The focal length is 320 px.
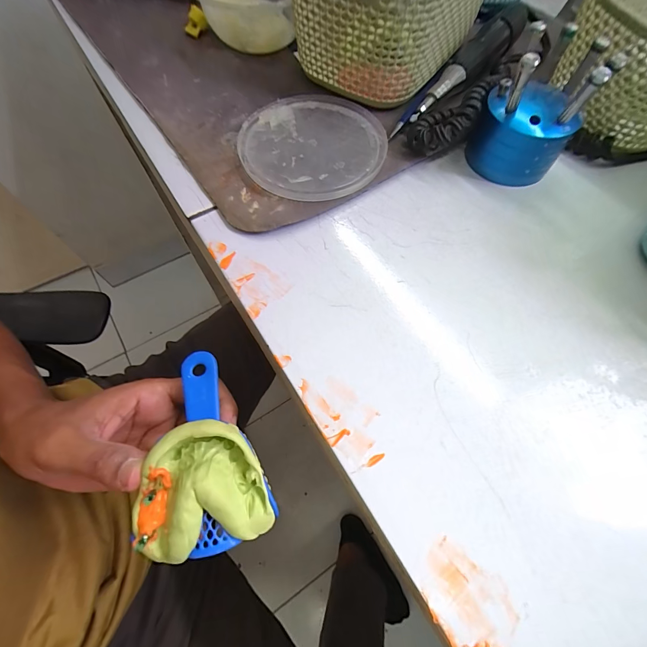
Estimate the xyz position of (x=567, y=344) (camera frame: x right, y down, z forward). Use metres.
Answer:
(0.132, 0.011, 0.173)

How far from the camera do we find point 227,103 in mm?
257

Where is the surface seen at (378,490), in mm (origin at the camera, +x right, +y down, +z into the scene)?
(25, 76, 145)

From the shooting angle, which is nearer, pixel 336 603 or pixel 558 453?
pixel 558 453

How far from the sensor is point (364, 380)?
16.6cm

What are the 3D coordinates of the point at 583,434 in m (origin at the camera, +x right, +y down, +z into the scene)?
(0.125, 0.053, 0.154)

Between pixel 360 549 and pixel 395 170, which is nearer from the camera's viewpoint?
pixel 395 170

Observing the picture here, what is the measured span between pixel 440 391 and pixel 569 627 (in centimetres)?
10.0

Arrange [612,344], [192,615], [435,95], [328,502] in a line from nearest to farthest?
[612,344] < [435,95] < [192,615] < [328,502]

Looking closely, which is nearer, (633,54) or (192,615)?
(633,54)

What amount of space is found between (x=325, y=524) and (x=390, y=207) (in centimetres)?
83.4

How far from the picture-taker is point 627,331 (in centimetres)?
17.6

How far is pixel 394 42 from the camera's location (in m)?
0.205

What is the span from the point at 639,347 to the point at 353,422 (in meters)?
0.162

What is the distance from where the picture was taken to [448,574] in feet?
0.432

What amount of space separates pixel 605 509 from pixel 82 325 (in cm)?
48.8

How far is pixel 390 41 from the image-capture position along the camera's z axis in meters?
0.205

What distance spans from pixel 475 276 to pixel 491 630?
16.5 centimetres

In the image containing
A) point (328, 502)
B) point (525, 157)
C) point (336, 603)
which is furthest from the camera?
point (328, 502)

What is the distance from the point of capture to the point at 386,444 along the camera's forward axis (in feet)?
0.500

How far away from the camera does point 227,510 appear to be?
6.18 inches

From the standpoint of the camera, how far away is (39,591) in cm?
25.8

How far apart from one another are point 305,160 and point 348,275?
9.6 cm
